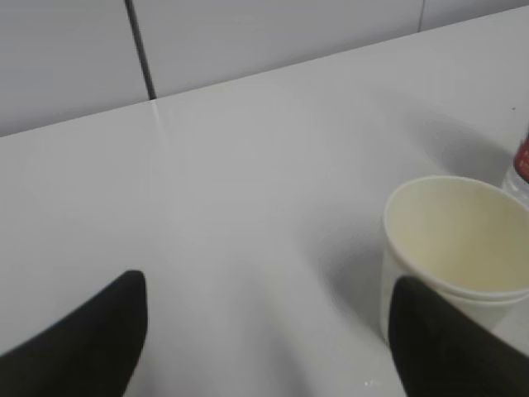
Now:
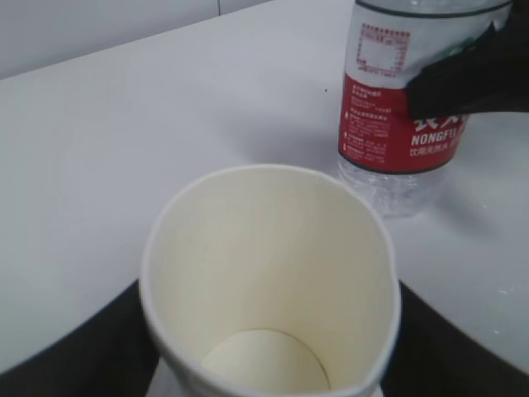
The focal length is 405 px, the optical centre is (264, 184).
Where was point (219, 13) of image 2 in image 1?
[418, 29]
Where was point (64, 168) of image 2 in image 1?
[297, 146]
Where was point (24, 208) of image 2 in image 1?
[273, 169]
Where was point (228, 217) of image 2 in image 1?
[440, 189]
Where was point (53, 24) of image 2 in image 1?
[289, 38]
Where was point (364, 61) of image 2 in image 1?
out of view
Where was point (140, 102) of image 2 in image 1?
[348, 104]
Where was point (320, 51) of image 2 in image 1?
[515, 73]
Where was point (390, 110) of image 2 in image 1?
out of view
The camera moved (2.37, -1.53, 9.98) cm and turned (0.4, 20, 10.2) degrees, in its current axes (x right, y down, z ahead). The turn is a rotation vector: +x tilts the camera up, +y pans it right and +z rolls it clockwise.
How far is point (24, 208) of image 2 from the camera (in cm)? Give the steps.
In image 1: (273, 169)
Lens distortion: small
With the camera's turn undone = (273, 169) rotated by (-0.4, -20, -10.2) degrees = (125, 183)
Parallax in x = 125 - 24 = 101 px
Pixels from centre = 125 - 264 = -139 px
Depth = (focal length · move right - pixels from centre · move ahead) / parallax = (405 · 2.37 - (-139) · 9.98) / 101 = (959.85 - (-1387.22)) / 101 = 2347.07 / 101 = 23.2 cm
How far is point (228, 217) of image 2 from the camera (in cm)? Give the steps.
In image 1: (440, 189)
Lens distortion: small
With the camera's turn undone = (440, 189) rotated by (-0.4, -20, -10.2) degrees = (288, 175)
Parallax in x = 288 - 228 = 60 px
Pixels from centre = 288 - 264 = 24 px
Depth = (focal length · move right - pixels from centre · move ahead) / parallax = (405 · 2.37 - 24 · 9.98) / 60 = (959.85 - 239.52) / 60 = 720.33 / 60 = 12.0 cm
